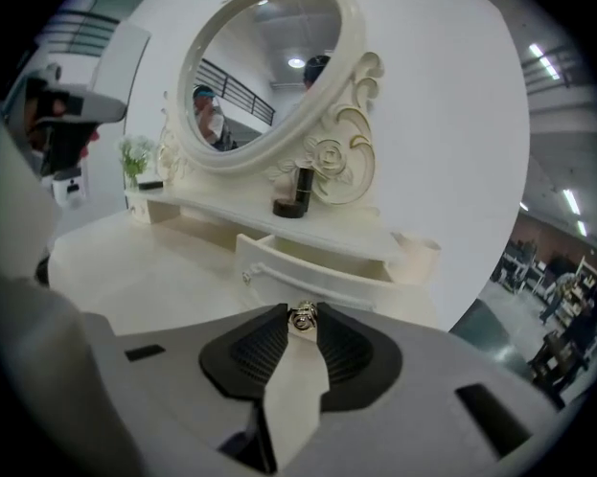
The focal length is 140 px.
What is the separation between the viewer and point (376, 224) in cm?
25.2

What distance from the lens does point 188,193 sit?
28.8 centimetres

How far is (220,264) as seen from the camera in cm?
23.0

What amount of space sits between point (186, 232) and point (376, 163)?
438 millimetres

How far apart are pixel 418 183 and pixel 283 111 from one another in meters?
0.310

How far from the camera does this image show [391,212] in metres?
0.247

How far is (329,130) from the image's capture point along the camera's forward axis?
0.219m

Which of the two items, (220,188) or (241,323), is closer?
(241,323)

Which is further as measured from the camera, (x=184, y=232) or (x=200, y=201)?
(x=184, y=232)

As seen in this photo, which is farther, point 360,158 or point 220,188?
point 220,188

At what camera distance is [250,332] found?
65 millimetres

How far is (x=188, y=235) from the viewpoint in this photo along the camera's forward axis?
0.974 feet

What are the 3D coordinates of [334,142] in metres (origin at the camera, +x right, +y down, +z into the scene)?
(0.062, -0.166, 0.214)

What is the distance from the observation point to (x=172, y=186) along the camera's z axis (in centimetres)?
36.6

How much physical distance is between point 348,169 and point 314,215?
102 mm

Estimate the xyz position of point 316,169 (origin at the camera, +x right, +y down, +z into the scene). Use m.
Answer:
(0.032, -0.122, 0.235)

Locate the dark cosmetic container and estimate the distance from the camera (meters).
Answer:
[298,191], 0.235 meters

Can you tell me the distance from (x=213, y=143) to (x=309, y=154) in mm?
281

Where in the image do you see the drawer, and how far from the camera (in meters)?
[314, 274], 0.115 meters
